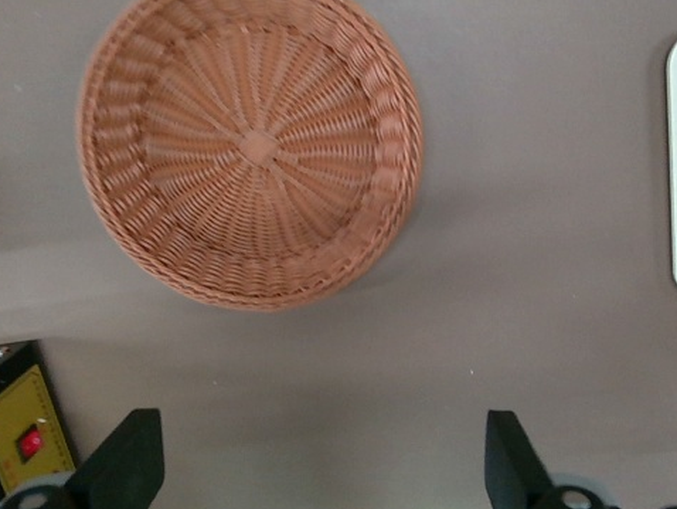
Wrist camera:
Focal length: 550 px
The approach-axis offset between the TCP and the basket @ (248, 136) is 36.8 cm.
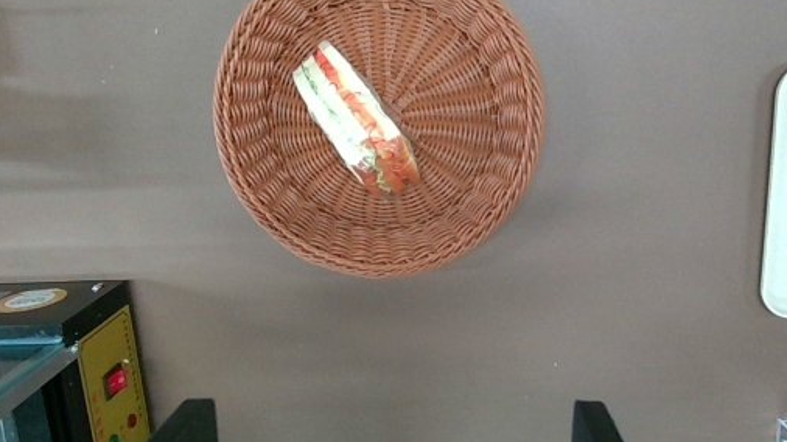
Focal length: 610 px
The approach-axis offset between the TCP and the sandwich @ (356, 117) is 33.6 cm.
